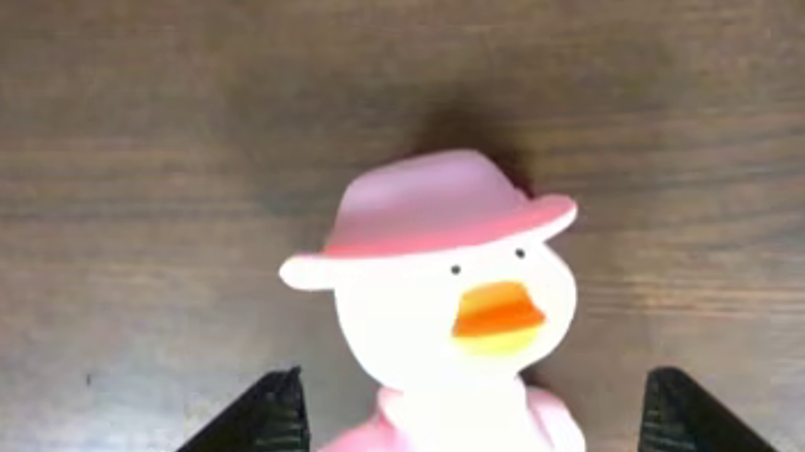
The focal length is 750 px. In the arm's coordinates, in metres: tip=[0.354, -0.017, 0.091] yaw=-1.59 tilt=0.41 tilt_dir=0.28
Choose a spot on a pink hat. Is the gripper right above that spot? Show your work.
Pink hat: at (427, 205)
Where the gripper would land: (510, 297)
Error right in the image ≈ -0.019 m
Error up in the image ≈ 0.018 m
Image right, in the arm's axes = (cos(yaw), sin(yaw)) = (cos(-1.59), sin(-1.59)) = (-0.019, -1.000)
Image up, in the arm's axes = (-sin(yaw), cos(yaw)) = (1.000, -0.019)
Move = error right · image right + error up · image up = -0.019 · (-0.019, -1.000) + 0.018 · (1.000, -0.019) = (0.018, 0.019) m
Target = tip + move = (0.354, -0.017) + (0.018, 0.019) = (0.372, 0.002) m
Distance to move = √(0.018² + 0.019²) = 0.026 m
Lined up (within 0.02 m)? 0.026 ≥ 0.02, so no
